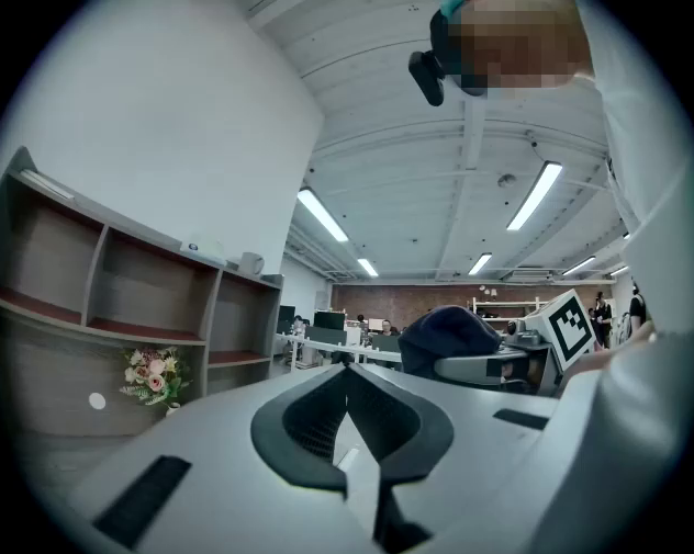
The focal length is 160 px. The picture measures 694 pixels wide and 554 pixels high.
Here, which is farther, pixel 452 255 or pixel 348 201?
pixel 452 255

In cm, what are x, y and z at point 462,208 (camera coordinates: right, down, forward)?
(155.7, -92.4, 188.3)

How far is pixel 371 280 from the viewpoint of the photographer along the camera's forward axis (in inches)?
204.85

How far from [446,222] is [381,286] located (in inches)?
115.77

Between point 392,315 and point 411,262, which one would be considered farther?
point 392,315

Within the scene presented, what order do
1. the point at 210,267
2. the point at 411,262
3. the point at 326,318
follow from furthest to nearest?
the point at 411,262 > the point at 326,318 > the point at 210,267

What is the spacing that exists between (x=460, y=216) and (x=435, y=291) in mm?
3035

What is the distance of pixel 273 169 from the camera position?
0.727 metres

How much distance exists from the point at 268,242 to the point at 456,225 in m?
2.661

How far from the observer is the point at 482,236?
2.610 m

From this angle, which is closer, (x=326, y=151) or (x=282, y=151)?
(x=282, y=151)

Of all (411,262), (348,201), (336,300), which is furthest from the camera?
(336,300)

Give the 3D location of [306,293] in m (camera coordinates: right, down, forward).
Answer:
(-1.158, 0.476, 4.692)

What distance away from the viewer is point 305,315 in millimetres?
4593

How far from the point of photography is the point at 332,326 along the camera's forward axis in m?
2.770

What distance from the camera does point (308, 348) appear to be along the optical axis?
9.620ft

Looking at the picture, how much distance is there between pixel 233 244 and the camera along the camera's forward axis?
55.8 cm

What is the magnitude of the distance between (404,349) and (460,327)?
73mm

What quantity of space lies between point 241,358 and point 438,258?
428.9 cm

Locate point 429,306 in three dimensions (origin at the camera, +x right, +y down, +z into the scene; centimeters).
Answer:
(243.2, 86.6, 452.3)

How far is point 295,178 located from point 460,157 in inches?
67.75

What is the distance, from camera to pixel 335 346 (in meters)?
2.489

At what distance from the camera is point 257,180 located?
63.9 centimetres
